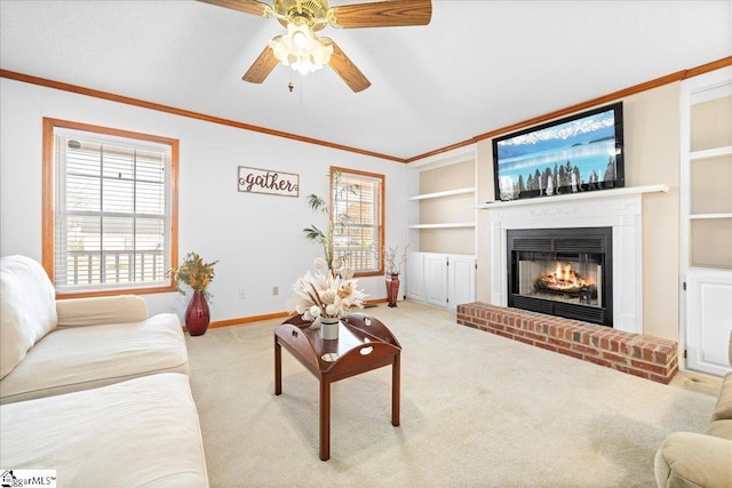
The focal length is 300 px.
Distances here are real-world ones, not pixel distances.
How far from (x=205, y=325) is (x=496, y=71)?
12.6 feet

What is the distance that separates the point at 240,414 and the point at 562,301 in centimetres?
341

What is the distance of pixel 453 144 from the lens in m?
4.63

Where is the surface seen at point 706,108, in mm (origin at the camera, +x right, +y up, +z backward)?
(2923, 1169, -2598)

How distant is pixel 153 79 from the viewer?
9.12 feet

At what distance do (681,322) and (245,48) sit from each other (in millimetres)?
4235

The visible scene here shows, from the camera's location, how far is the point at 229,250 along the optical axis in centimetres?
380

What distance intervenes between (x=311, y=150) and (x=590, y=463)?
4.29 m

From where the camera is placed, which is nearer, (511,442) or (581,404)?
(511,442)

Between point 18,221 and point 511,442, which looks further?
point 18,221

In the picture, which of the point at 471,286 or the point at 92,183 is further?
the point at 471,286

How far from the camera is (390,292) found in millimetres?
4969

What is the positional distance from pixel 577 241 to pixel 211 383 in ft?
12.3

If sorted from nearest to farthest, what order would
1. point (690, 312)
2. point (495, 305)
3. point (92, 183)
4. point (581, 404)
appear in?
point (581, 404) < point (690, 312) < point (92, 183) < point (495, 305)

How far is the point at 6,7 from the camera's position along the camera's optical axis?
192cm

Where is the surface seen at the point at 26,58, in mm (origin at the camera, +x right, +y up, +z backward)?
(-2758, 1507, -2459)

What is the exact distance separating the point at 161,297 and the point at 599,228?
15.6 ft

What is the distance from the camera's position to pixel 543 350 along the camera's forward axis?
118 inches

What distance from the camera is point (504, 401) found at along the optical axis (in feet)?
6.72

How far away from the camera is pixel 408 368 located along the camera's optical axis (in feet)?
8.45

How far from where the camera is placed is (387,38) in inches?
85.0

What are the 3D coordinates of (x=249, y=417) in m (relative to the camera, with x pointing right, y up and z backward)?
(-0.71, -1.07, -1.86)

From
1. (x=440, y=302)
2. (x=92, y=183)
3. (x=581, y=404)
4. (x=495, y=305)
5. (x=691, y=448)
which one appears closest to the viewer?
(x=691, y=448)
